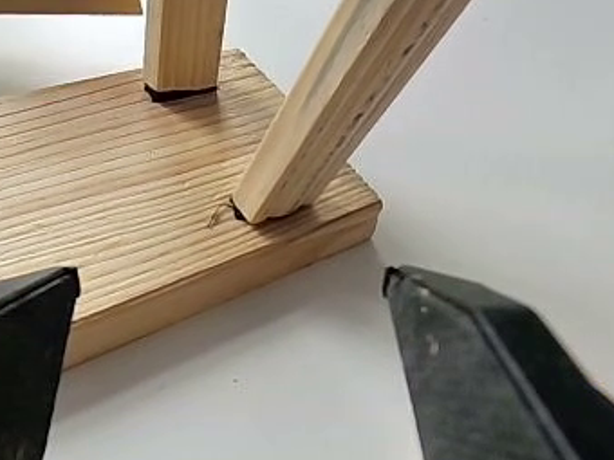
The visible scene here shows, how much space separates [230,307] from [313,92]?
0.317 ft

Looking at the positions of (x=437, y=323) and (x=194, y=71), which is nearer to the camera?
(x=437, y=323)

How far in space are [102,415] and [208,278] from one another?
6.4cm

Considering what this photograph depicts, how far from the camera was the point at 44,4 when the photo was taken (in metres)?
0.288

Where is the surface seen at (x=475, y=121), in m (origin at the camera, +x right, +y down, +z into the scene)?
(0.101, -0.065, 0.348)

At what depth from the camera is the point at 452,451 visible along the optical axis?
3.15 inches

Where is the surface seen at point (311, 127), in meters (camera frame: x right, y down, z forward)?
(0.001, -0.034, 0.185)

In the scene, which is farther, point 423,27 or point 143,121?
point 143,121

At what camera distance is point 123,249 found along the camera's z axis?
0.683ft

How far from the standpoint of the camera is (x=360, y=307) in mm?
240

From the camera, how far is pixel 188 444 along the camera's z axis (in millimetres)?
188

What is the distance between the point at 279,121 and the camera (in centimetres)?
19.6

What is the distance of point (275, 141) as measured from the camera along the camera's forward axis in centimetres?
20.0

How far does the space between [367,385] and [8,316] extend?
166 millimetres

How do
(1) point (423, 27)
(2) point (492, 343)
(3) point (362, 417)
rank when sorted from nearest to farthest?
(2) point (492, 343)
(1) point (423, 27)
(3) point (362, 417)

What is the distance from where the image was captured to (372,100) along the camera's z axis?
0.186 m

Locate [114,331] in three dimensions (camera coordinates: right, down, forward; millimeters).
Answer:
(-72, 38, 198)

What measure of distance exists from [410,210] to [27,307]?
0.230 metres

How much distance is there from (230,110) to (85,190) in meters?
0.086

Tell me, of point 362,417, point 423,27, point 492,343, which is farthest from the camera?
point 362,417

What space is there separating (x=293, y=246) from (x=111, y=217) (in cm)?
7.7

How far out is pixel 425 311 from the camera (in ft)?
0.296

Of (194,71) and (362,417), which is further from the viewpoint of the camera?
(194,71)
